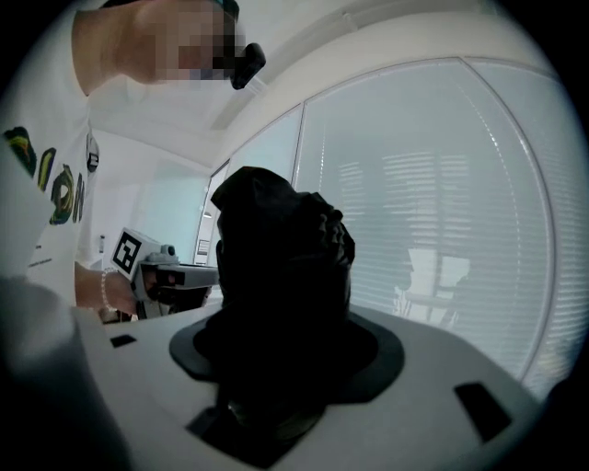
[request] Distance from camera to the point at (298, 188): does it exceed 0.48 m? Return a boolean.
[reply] True
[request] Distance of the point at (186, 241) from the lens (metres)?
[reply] 2.03 m
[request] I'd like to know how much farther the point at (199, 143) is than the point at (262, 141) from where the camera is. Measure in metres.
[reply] 1.01 m
